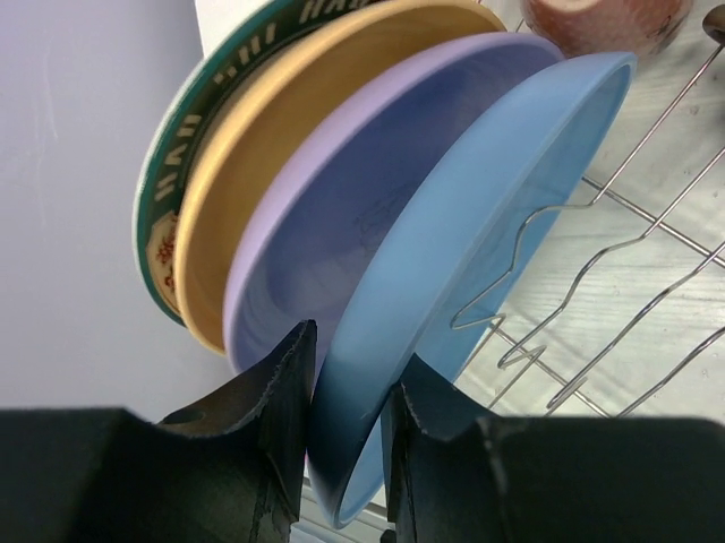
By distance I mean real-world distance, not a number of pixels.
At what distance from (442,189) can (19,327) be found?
37.8 centimetres

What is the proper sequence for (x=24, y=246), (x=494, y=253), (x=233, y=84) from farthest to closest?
(x=24, y=246)
(x=494, y=253)
(x=233, y=84)

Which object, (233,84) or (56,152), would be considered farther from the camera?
(56,152)

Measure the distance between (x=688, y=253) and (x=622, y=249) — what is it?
32 millimetres

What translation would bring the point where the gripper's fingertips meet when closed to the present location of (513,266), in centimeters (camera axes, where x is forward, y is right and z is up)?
(9.8, 8.8, 2.9)

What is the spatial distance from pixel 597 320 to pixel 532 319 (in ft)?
0.131

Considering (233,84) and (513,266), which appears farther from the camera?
(513,266)

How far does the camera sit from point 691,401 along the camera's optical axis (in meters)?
0.261

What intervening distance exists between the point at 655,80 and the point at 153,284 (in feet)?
0.891

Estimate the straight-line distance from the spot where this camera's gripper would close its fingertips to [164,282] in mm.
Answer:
98

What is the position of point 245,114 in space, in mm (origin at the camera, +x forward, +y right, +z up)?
(119, -34, 43)

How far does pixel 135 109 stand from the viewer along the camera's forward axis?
400mm

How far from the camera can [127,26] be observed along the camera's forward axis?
0.389 meters

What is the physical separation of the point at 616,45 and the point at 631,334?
0.172 m

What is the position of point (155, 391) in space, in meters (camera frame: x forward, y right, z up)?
(0.433, -0.211, -0.116)

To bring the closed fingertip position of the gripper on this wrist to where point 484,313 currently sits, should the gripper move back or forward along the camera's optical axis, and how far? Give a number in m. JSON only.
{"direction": "forward", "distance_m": 0.106}

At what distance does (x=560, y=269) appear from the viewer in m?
0.282

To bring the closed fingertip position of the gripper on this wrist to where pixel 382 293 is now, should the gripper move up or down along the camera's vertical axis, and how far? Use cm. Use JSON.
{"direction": "up", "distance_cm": 2.1}

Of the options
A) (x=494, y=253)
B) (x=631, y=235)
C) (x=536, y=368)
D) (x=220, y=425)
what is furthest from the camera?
(x=536, y=368)

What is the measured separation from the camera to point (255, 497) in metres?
0.065

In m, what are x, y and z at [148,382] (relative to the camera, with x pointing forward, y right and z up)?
(0.427, -0.215, -0.105)

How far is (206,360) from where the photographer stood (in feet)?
1.576

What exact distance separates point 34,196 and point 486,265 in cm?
34.4

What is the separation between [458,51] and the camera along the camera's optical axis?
0.116 metres

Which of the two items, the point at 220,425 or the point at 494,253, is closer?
the point at 220,425

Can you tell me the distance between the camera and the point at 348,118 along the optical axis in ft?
0.363

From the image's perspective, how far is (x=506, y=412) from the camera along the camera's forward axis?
1.077ft
